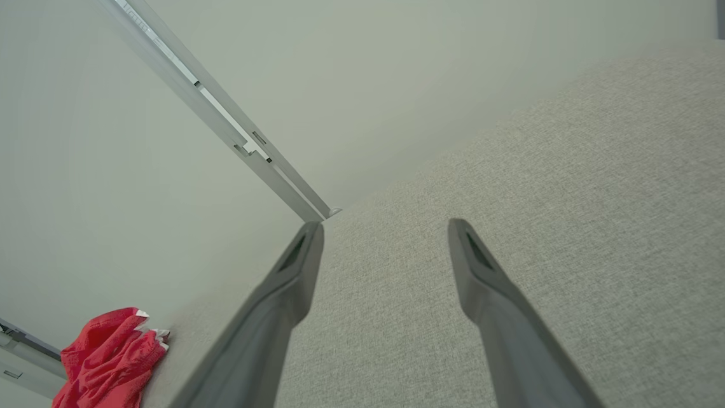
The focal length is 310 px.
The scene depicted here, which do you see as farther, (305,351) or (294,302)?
(305,351)

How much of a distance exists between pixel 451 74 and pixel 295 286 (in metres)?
0.665

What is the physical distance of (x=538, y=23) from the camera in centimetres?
59.3

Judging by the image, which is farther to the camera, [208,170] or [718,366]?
[208,170]

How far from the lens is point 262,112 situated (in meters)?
0.692

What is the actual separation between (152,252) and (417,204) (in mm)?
834

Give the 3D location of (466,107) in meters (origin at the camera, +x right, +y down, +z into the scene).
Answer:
(0.229, -0.210, 0.682)

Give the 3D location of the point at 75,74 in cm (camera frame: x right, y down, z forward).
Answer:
(-59.0, -26.6, 63.8)

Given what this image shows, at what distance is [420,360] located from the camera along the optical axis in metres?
0.215

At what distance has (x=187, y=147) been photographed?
28.67 inches

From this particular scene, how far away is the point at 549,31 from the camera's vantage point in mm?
600

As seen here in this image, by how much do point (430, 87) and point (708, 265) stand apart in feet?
1.895

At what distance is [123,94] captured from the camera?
2.170ft

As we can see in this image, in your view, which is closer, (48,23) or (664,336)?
(664,336)

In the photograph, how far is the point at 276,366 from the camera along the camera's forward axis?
0.232 ft

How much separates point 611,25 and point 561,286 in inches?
26.68

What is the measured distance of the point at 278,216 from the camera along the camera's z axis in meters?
0.834

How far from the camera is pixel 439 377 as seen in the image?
19.9 centimetres

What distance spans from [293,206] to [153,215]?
0.358m

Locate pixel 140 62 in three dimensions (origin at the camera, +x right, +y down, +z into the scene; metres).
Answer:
(-0.446, -0.284, 0.631)

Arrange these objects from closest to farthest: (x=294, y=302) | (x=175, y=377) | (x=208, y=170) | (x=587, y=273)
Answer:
1. (x=294, y=302)
2. (x=587, y=273)
3. (x=175, y=377)
4. (x=208, y=170)

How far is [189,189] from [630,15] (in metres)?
1.033

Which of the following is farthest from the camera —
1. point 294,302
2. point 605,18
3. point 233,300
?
point 605,18
